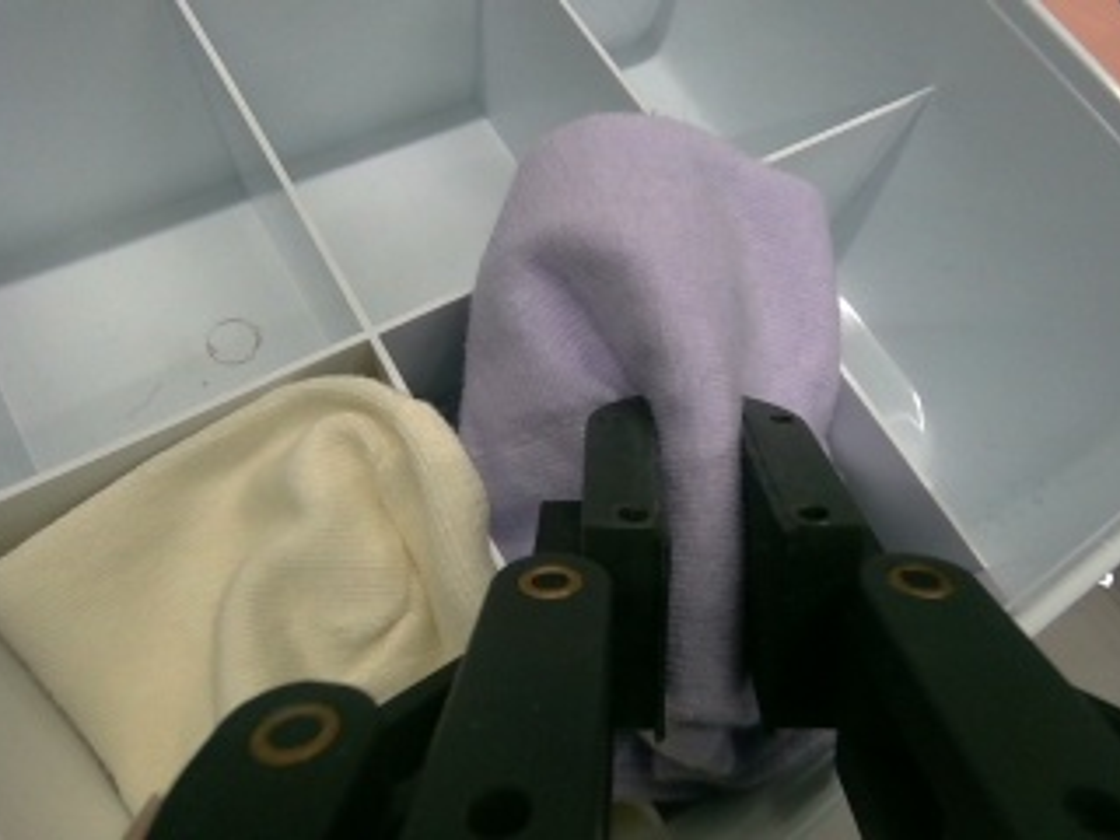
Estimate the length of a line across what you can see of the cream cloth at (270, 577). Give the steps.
Physical size ≈ 6.3 cm
Opposite edges: (54, 701), (468, 465)
Size in pixels = √((468 - 54)² + (701 - 465)²) = 477 px
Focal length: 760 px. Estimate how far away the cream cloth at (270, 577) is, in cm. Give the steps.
Depth = focal length · physical size / size in pixels = 760 · 6.3 / 477 = 10.0 cm
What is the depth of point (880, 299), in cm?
18.3
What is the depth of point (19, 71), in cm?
12.8
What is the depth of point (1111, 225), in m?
0.13
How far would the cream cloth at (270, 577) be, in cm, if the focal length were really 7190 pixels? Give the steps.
Depth = focal length · physical size / size in pixels = 7190 · 6.3 / 477 = 95.0 cm
